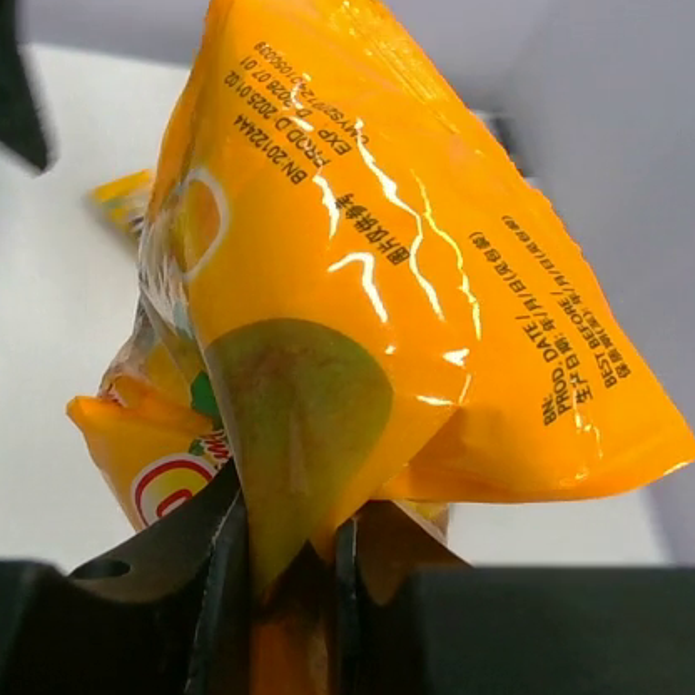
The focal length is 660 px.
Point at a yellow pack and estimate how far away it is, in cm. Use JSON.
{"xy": [368, 303], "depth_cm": 9.8}
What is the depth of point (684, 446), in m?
0.108
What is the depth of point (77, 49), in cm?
76.9
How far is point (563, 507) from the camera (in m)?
0.687
